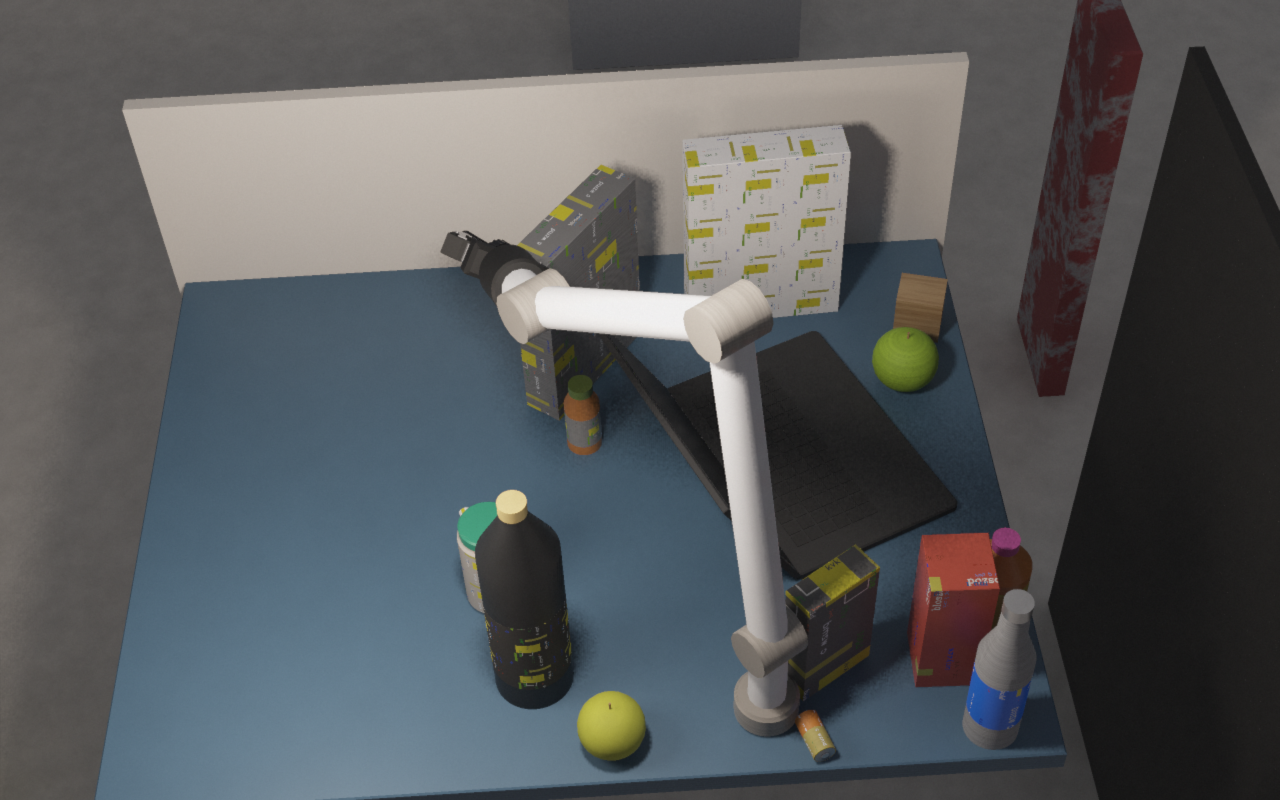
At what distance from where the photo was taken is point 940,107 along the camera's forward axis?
2.22 m

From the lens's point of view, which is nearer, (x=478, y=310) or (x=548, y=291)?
(x=548, y=291)

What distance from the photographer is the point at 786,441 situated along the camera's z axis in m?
2.13

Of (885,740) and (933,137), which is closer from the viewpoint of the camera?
(885,740)

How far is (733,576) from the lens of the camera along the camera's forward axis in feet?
6.59

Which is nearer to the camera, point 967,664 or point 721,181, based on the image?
point 967,664

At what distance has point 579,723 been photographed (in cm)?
182.7

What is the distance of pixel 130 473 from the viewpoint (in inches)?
132.39

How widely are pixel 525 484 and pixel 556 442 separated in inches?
3.00

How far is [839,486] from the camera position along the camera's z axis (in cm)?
208.0

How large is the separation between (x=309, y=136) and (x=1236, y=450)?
1223 mm

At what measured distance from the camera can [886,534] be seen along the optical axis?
2.03 m

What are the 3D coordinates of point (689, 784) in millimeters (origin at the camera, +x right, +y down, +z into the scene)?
(53, 413, 1845)

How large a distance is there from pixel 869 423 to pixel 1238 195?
20.33 inches

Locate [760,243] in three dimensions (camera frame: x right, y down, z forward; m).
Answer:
(0.153, -0.199, 2.188)

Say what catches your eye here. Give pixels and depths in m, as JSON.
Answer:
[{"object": "bottle", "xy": [582, 416], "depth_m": 2.087}]

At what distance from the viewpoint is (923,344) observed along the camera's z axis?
2.15 m

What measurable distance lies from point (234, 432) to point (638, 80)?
2.223 feet
